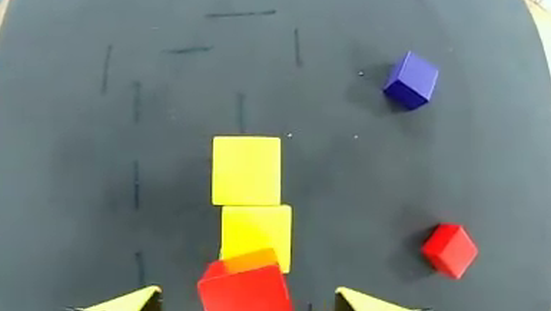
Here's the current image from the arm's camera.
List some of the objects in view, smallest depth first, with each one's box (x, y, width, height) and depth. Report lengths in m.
1. yellow cube: [220, 205, 72, 69], 0.129 m
2. yellow cube: [212, 136, 70, 70], 0.131 m
3. red cube: [422, 224, 56, 55], 0.179 m
4. purple cube: [382, 52, 57, 58], 0.186 m

